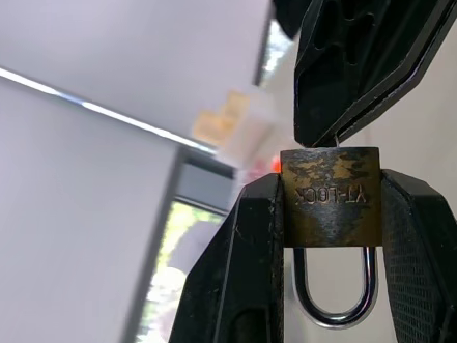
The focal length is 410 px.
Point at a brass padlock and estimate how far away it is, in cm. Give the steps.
Position in the image: (331, 182)
Edge pixels: (330, 148), (332, 246)
Apparent size = √((332 - 330)² + (246 - 148)²) = 98 px
Real size ≈ 2.3 cm
Distance = focal length · real size / apparent size = 410 · 2.3 / 98 = 9.6 cm
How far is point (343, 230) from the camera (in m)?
0.10
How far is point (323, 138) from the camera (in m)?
0.11
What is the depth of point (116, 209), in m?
0.80
